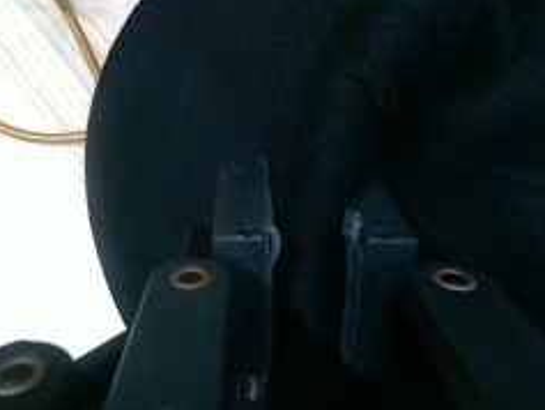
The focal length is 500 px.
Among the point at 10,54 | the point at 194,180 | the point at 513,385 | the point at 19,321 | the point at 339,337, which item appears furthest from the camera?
the point at 10,54

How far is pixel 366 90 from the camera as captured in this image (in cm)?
9.7

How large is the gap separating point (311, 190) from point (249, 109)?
74 mm

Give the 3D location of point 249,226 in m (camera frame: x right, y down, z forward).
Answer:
(-0.004, 0.004, 0.083)

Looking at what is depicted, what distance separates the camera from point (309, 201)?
92 mm

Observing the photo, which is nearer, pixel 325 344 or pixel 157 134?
pixel 325 344

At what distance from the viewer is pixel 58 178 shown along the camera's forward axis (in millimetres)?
268

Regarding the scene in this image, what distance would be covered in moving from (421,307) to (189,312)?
3.2cm

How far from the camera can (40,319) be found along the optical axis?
0.256m

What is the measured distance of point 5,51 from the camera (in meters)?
0.276

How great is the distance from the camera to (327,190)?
0.092 metres

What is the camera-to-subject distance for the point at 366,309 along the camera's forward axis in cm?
8.4

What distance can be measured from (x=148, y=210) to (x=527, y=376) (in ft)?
0.404

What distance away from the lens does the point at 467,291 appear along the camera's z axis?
73 millimetres

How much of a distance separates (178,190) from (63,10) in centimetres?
19.0

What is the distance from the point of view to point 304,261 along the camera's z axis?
0.090 metres

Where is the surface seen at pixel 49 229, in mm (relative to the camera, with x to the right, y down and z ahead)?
(-121, 13, 264)

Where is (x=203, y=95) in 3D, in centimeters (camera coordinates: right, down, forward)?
(-2.3, -3.6, 16.2)

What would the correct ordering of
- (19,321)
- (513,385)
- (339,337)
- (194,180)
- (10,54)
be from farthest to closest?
(10,54) > (19,321) > (194,180) > (339,337) > (513,385)

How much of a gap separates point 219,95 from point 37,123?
0.522ft

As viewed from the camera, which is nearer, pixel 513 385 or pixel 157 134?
pixel 513 385

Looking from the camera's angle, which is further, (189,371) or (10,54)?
(10,54)
